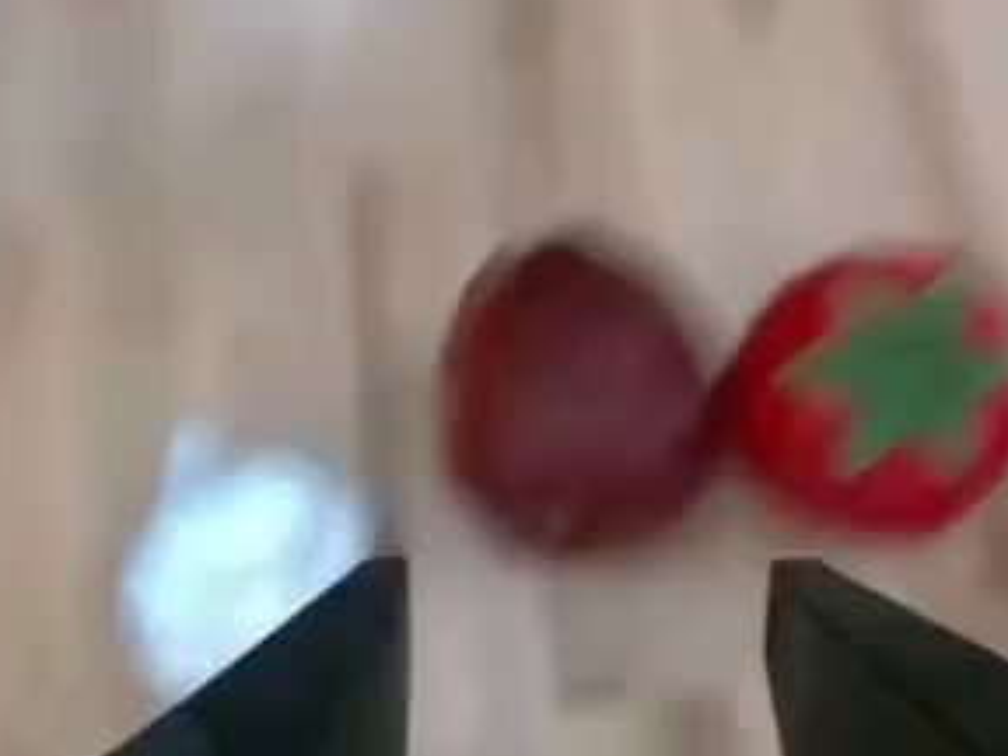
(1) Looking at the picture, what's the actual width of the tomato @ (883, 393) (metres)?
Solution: 0.062 m
